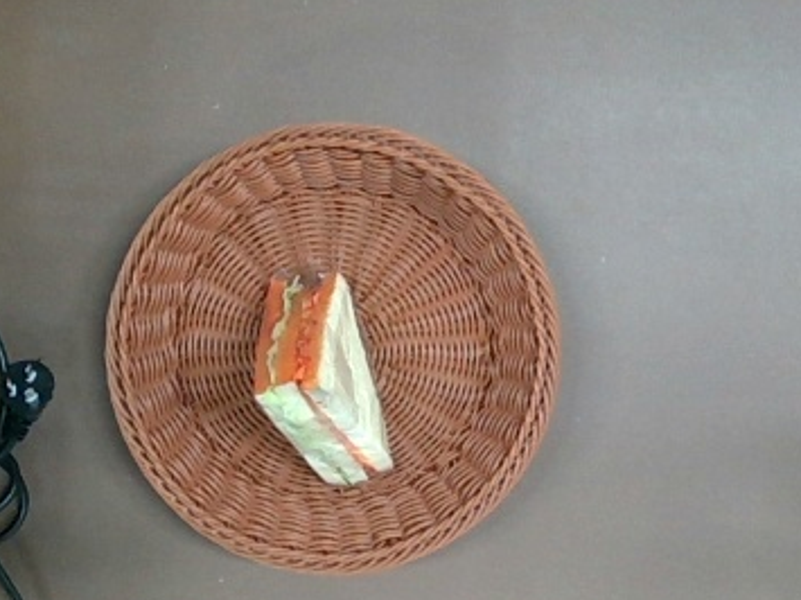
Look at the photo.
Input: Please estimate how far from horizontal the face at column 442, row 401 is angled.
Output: about 4°
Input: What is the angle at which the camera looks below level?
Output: about 86°
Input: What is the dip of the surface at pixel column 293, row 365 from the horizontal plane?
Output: about 61°
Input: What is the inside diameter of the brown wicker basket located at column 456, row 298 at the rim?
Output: about 0.28 metres
